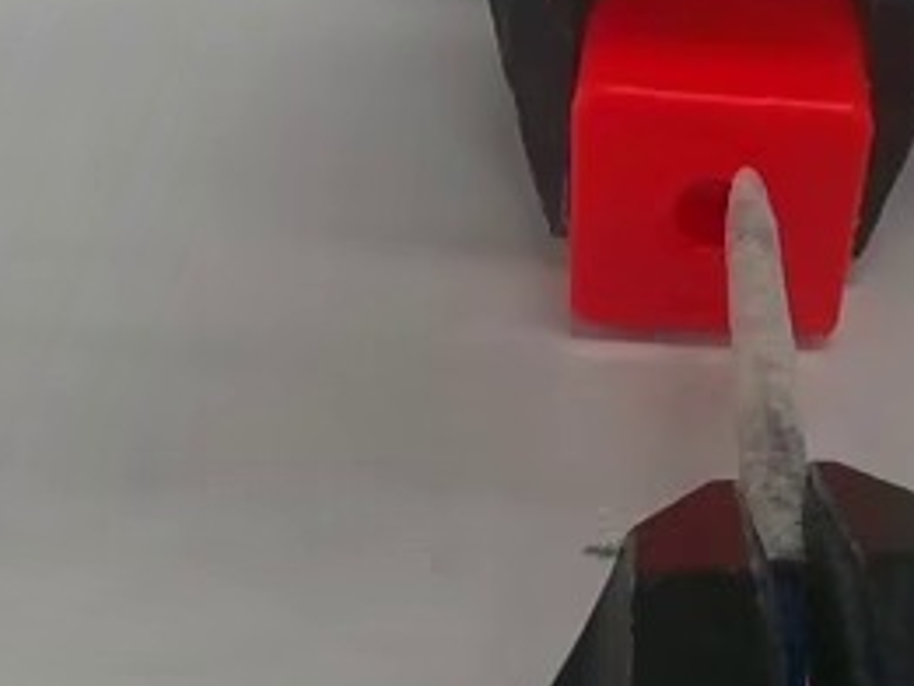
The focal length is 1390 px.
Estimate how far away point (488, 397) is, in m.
0.144
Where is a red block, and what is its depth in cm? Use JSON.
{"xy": [719, 71], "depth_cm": 13.2}
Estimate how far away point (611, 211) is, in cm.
13.6
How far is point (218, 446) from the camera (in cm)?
13.7
